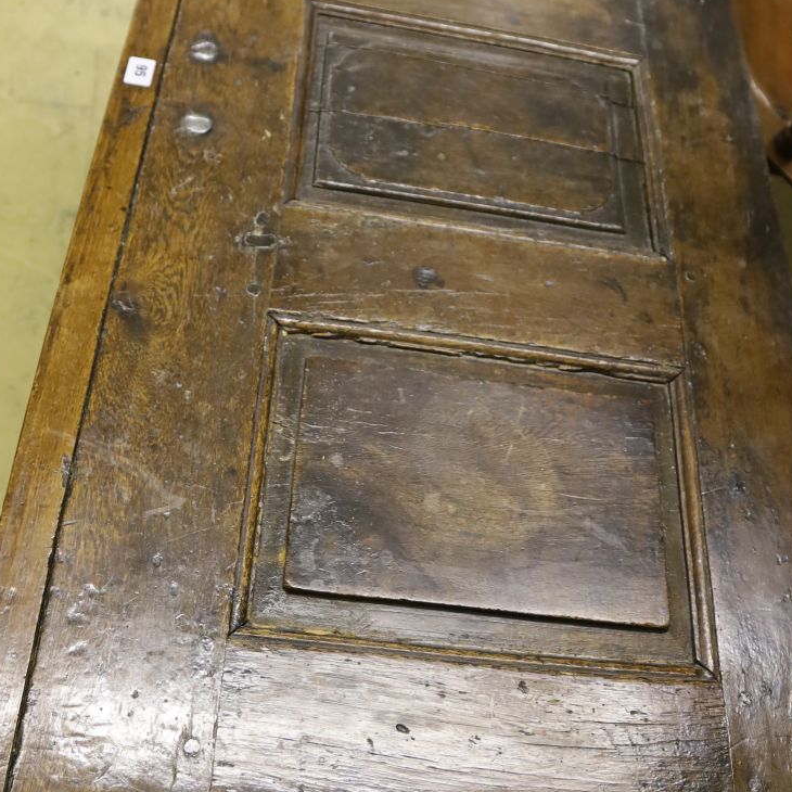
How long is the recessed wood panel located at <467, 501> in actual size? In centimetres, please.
33.9 cm

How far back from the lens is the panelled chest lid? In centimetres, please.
103.0 cm

